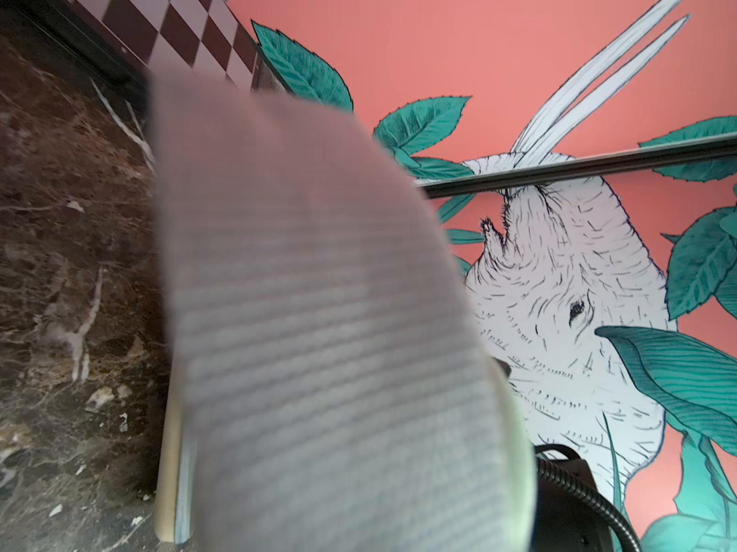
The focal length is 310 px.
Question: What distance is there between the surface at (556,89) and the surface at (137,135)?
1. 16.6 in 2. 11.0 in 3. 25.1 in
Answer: 3

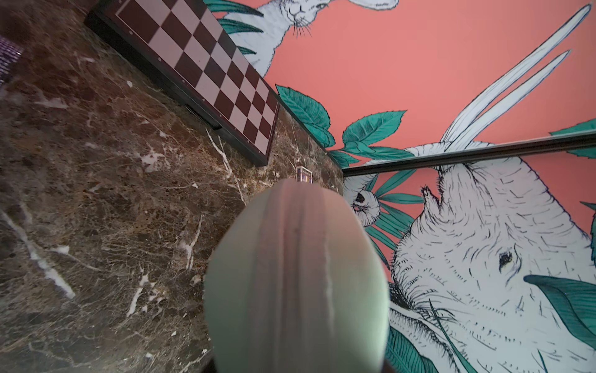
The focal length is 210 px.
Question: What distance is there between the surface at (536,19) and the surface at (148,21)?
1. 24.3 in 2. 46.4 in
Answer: 1

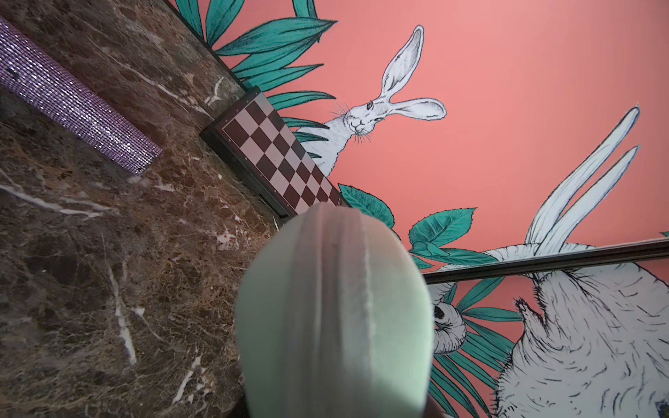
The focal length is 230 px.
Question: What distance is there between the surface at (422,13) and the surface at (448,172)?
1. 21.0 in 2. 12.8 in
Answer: 2

